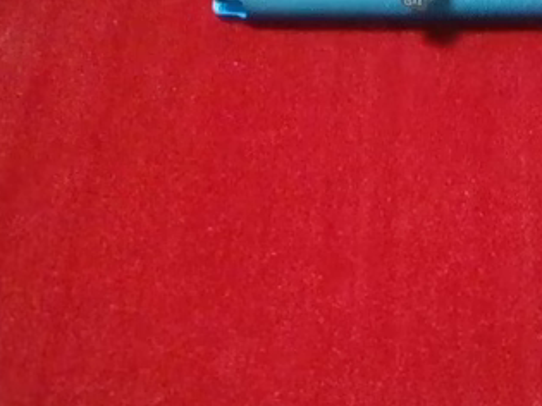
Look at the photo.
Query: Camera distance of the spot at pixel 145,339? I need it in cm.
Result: It's roughly 37.9cm from the lens.
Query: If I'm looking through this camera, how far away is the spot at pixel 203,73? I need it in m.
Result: It's about 0.437m away.
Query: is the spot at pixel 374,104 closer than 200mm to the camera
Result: No.
